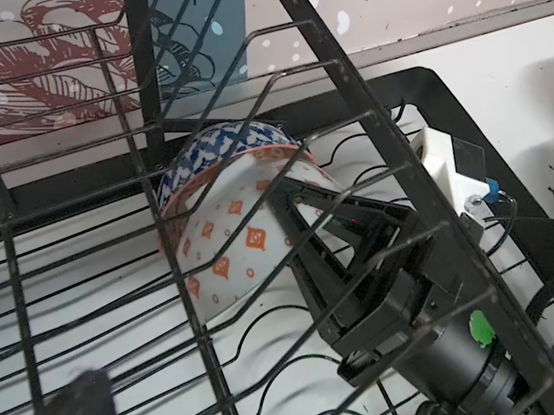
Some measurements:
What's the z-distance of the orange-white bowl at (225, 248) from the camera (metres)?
The orange-white bowl at (225, 248) sits about 0.286 metres away.
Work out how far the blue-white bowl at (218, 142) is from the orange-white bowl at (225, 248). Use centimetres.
It's about 7.3 centimetres.
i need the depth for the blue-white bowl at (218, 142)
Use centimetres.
Around 32.9 centimetres.
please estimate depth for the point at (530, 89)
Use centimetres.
Depth: 54.4 centimetres.
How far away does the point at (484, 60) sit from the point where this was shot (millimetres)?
Maybe 559 millimetres.
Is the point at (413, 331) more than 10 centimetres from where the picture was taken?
yes
